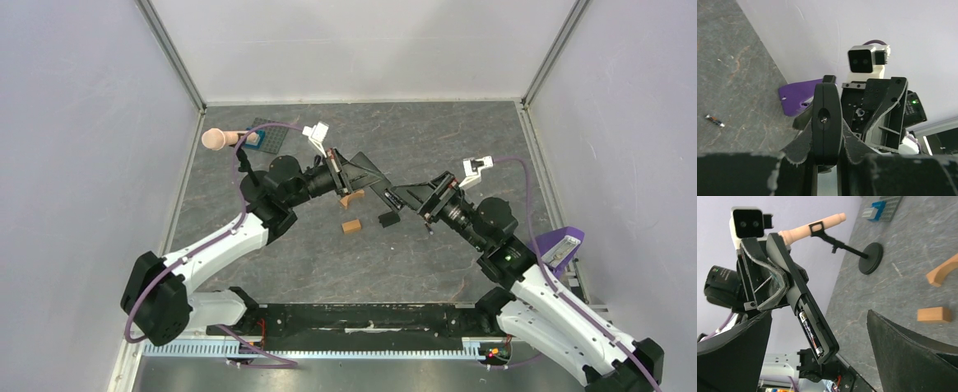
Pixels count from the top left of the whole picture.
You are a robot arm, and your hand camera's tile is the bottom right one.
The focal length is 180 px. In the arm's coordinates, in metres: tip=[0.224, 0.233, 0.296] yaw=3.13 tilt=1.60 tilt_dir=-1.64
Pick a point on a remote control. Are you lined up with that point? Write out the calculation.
Remote control: at (803, 303)
Going straight down, the gripper lands at: (818, 314)
Offset right in the image ≈ -0.005 m
Offset up in the image ≈ 0.011 m
Image right, in the arm's axes = (cos(yaw), sin(yaw)) = (cos(3.13), sin(3.13)) = (-1.000, 0.012)
Image up, in the arm's axes = (-sin(yaw), cos(yaw)) = (-0.012, -1.000)
Move = offset right × image right + offset up × image up = -0.005 × (-1.000, 0.012) + 0.011 × (-0.012, -1.000) = (0.005, -0.011) m
New position = tip + move = (0.224, 0.233) + (0.005, -0.011) = (0.229, 0.222) m
Length of the move = √(0.005² + (-0.011)²) = 0.012 m
Lined up (within 0.02 m)? 0.012 < 0.02, so yes
